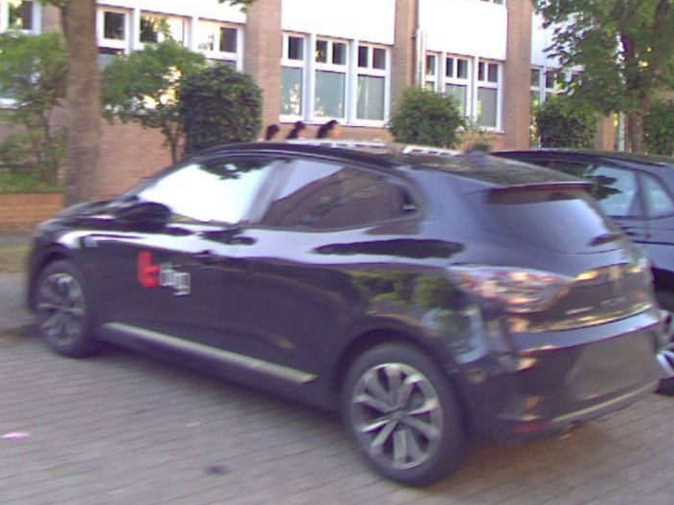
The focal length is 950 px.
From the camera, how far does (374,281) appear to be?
447 cm

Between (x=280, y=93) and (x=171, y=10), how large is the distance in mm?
3403

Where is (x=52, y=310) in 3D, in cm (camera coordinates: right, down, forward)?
(-185, 37, 604)

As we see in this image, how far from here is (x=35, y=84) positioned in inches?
528

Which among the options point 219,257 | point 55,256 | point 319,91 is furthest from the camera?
point 319,91

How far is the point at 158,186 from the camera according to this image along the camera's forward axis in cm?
553

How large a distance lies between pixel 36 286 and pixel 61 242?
1.53ft

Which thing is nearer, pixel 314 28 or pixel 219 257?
pixel 219 257

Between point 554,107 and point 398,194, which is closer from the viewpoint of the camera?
point 398,194

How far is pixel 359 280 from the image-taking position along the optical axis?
4.46 meters

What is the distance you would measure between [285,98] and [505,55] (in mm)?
9313

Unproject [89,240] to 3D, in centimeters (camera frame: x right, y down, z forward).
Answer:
(-152, -6, 572)

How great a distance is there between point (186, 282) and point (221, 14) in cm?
1700

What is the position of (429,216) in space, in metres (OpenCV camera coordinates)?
(0.41, -0.16, 4.38)

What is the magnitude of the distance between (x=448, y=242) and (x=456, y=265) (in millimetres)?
180

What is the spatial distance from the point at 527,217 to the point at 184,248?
1.83m

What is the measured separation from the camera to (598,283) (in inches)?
168

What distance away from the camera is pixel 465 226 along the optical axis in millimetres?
4277

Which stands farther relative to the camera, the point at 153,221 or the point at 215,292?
the point at 153,221

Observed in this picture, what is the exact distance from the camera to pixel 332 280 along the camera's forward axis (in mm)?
4590

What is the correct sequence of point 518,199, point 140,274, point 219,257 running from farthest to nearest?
point 140,274, point 219,257, point 518,199

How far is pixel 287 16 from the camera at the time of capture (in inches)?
899

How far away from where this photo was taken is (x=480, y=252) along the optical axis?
13.7 ft
